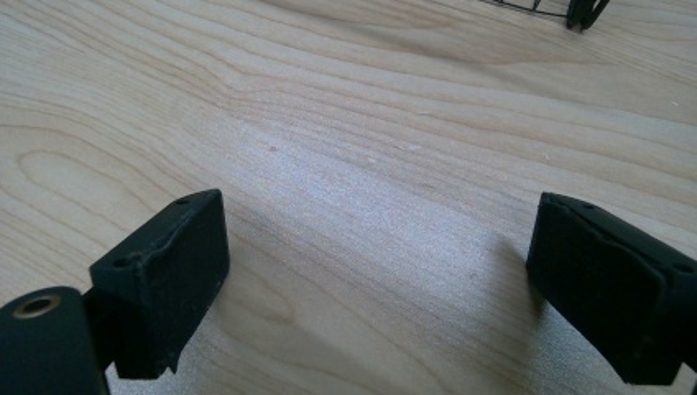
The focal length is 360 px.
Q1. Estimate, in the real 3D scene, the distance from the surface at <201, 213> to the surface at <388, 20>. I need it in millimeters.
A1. 112 mm

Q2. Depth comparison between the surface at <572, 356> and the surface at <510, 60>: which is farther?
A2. the surface at <510, 60>

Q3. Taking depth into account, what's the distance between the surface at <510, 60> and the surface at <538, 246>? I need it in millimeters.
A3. 83 mm

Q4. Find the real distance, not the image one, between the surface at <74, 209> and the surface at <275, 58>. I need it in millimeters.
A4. 84 mm

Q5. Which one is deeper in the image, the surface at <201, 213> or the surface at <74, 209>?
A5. the surface at <74, 209>

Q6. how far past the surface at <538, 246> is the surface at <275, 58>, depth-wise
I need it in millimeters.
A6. 49 mm

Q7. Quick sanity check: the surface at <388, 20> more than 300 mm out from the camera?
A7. no

